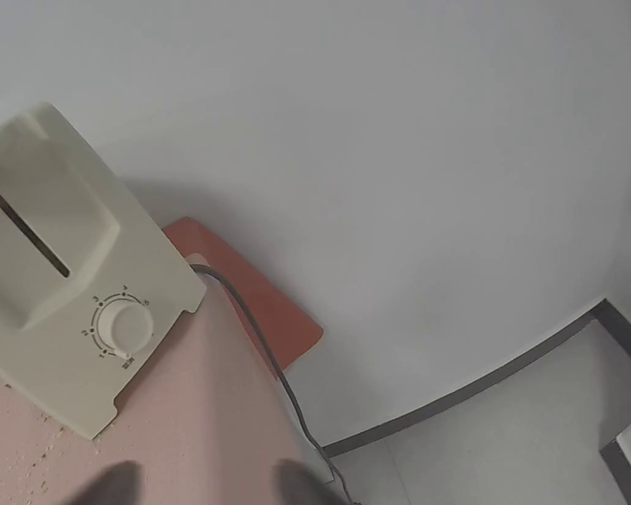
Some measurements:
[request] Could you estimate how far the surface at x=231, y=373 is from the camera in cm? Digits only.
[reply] 18.2
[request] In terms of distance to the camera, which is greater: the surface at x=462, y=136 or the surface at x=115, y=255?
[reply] surface at x=462, y=136
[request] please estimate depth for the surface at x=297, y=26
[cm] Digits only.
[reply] 28.2
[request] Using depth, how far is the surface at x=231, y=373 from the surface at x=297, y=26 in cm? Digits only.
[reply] 31.2
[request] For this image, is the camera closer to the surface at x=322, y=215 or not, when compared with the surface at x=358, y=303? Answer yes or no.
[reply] Yes.
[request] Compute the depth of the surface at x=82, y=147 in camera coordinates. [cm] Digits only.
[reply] 13.6
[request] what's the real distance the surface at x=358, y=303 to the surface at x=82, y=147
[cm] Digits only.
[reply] 42.4
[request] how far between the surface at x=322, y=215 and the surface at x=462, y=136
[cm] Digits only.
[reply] 20.4
